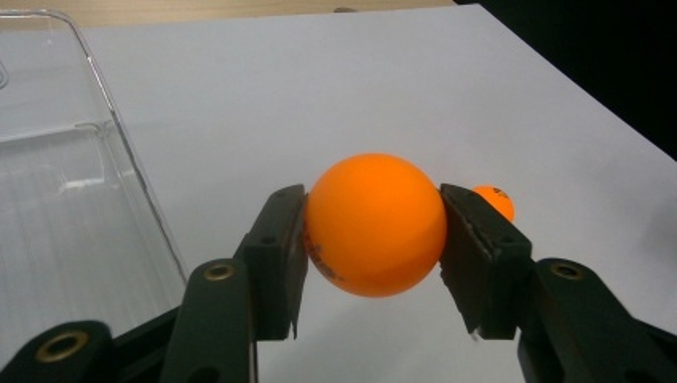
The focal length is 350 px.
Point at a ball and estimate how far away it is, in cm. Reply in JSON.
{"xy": [376, 225], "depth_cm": 7.1}
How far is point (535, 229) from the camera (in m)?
0.297
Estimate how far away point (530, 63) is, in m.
0.491
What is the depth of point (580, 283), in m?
0.060
